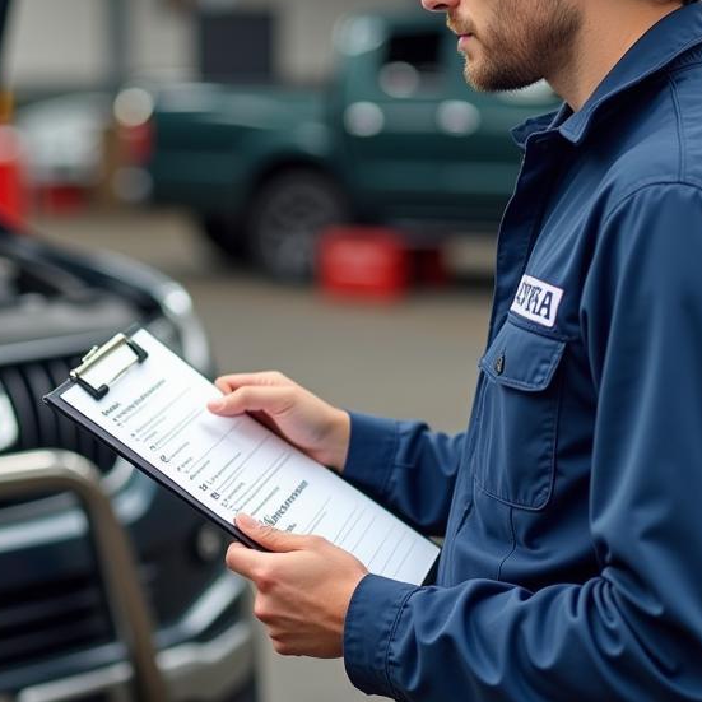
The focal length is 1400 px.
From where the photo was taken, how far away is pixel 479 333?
867 centimetres

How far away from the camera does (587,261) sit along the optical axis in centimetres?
122

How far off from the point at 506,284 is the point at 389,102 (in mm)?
8389

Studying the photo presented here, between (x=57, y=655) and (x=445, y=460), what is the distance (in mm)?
982

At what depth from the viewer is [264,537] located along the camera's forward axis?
136cm

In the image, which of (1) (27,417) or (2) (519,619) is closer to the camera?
(2) (519,619)

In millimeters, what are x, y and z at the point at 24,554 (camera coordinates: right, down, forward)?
(-542, 339, 2323)

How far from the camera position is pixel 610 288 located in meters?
1.17

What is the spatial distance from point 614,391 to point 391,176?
8.71m

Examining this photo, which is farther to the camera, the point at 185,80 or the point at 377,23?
the point at 185,80

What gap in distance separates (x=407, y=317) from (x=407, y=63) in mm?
1880

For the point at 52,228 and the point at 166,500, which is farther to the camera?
the point at 52,228

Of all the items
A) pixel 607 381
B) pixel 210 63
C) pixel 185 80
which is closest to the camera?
pixel 607 381

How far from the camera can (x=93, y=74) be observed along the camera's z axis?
2142 centimetres

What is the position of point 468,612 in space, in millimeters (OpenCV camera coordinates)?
(98, 220, 1208)

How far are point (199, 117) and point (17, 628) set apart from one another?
8.59 meters

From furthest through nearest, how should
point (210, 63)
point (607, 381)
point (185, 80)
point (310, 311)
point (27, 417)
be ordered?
point (185, 80) → point (210, 63) → point (310, 311) → point (27, 417) → point (607, 381)

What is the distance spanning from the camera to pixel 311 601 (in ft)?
4.21

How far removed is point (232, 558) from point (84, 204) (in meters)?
16.4

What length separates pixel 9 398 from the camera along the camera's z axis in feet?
8.15

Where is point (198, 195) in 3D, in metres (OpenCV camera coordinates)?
(-1.17, -1.19, 10.66)

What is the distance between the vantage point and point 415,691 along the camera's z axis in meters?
1.20

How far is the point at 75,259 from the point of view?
315cm
